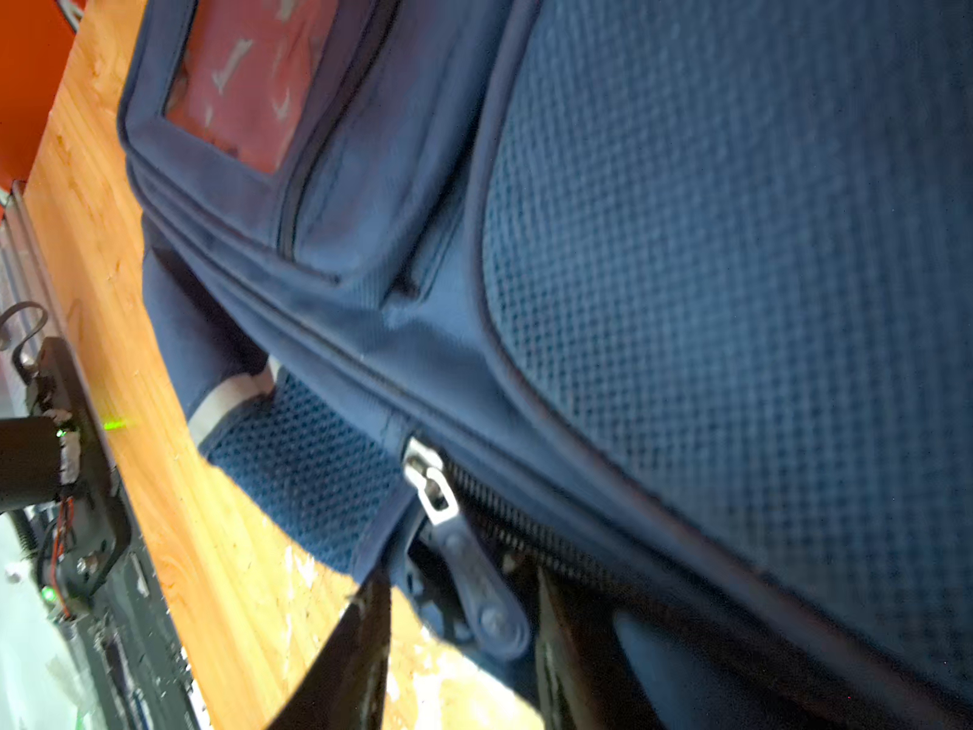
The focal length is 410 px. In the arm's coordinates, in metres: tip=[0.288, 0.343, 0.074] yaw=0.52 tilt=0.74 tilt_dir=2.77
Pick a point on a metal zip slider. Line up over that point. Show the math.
Metal zip slider: at (498, 622)
Going straight down, the gripper lands at: (458, 585)
Offset right in the image ≈ 0.011 m
Offset up in the image ≈ -0.004 m
Image right, in the arm's axes = (cos(yaw), sin(yaw)) = (cos(0.52), sin(0.52)) = (0.868, 0.497)
Image up, in the arm's axes = (-sin(yaw), cos(yaw)) = (-0.497, 0.868)
Move = offset right × image right + offset up × image up = 0.011 × (0.868, 0.497) + (-0.004) × (-0.497, 0.868) = (0.012, 0.002) m
Goal = tip + move = (0.288, 0.343) + (0.012, 0.002) = (0.300, 0.345) m
Distance to move = √(0.012² + 0.002²) = 0.012 m
Lined up before moving (within 0.02 m)? 0.012 < 0.02, so yes
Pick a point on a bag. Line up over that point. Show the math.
Bag: at (604, 312)
Going straight down, the gripper lands at: (458, 585)
Offset right in the image ≈ 0.038 m
Offset up in the image ≈ 0.053 m
Image right, in the arm's axes = (cos(yaw), sin(yaw)) = (cos(0.52), sin(0.52)) = (0.868, 0.497)
Image up, in the arm's axes = (-sin(yaw), cos(yaw)) = (-0.497, 0.868)
Move = offset right × image right + offset up × image up = 0.038 × (0.868, 0.497) + 0.053 × (-0.497, 0.868) = (0.007, 0.065) m
Goal = tip + move = (0.288, 0.343) + (0.007, 0.065) = (0.295, 0.408) m
Distance to move = √(0.007² + 0.065²) = 0.065 m
Lined up before moving (within 0.02 m)? 0.065 ≥ 0.02, so no
